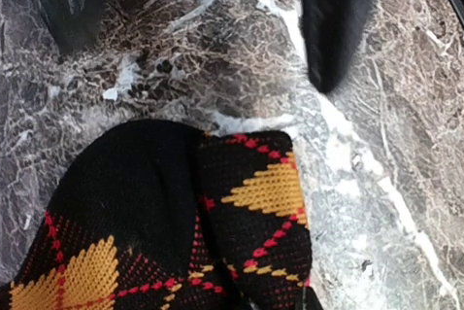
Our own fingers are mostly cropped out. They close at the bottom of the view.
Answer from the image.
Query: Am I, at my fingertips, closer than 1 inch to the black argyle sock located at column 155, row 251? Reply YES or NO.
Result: NO.
